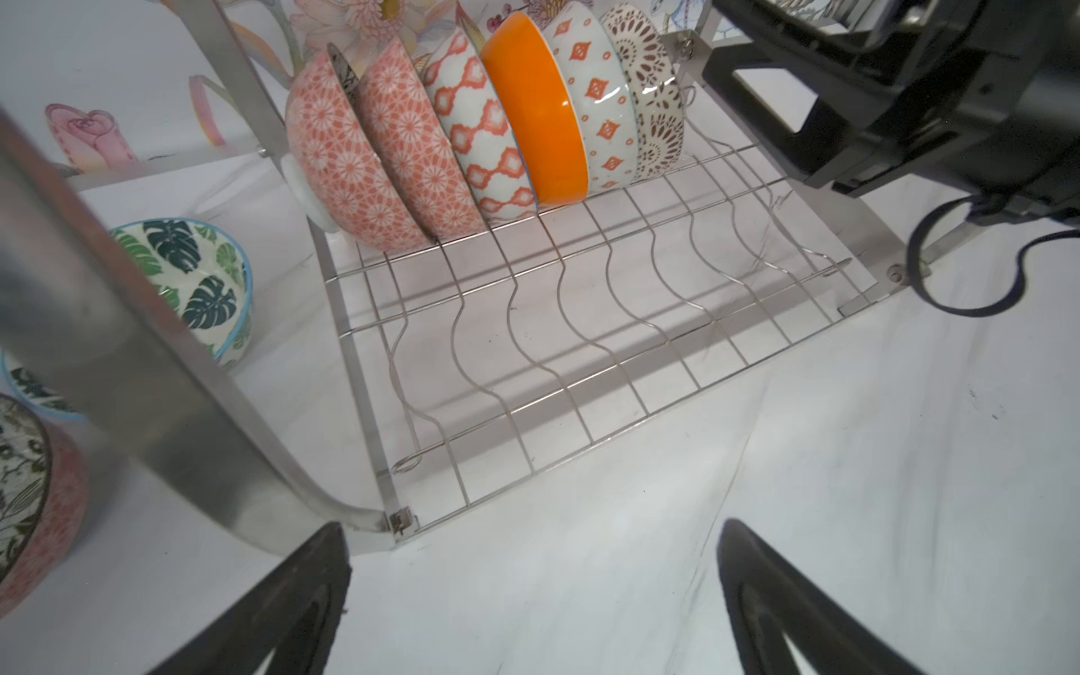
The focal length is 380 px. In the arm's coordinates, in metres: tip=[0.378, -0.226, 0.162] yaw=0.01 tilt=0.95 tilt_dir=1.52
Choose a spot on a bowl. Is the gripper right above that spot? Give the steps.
Bowl: at (459, 88)
Spot straight below the gripper: (515, 542)
Error right in the picture ≈ -0.038 m
Error up in the picture ≈ 0.199 m
Picture right, in the arm's axes = (cos(yaw), sin(yaw)) = (cos(0.01), sin(0.01)) = (1.000, 0.010)
Picture up, in the arm's axes = (-sin(yaw), cos(yaw)) = (-0.010, 1.000)
Move = error right * picture right + error up * picture up = -0.038 * (1.000, 0.010) + 0.199 * (-0.010, 1.000) = (-0.040, 0.199) m
New position = tip + move = (0.378, -0.226) + (-0.040, 0.199) = (0.338, -0.027) m
Length of the move = sqrt((-0.040)^2 + 0.199^2) = 0.203 m
Lined up (within 0.02 m)? 0.203 >= 0.02, so no
